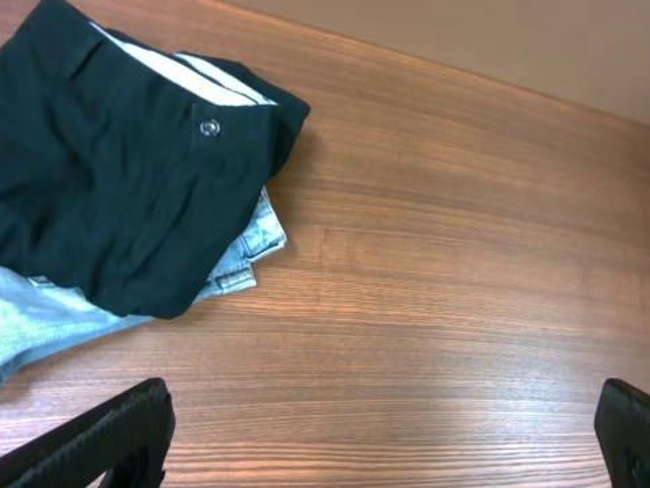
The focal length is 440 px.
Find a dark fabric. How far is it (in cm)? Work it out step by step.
Location: (106, 197)
Edge pixels: (66, 286), (144, 65)
Size in pixels = √((144 − 66)² + (286 − 65)²) = 234 px
Physical size ≈ 19.0 cm
Depth = focal length × physical size ÷ size in pixels = 440 × 19.0 ÷ 234 = 35.7 cm
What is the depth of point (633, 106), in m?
0.729
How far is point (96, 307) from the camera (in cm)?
35.7
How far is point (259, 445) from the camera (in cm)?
40.0
